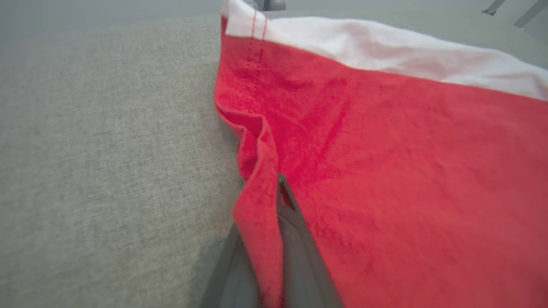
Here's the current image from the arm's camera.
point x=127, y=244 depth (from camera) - 77 millimetres
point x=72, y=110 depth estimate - 102 millimetres
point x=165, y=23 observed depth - 156 millimetres
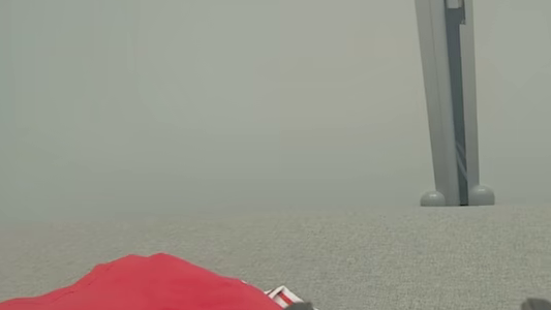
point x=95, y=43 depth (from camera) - 856 millimetres
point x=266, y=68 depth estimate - 772 millimetres
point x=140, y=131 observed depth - 893 millimetres
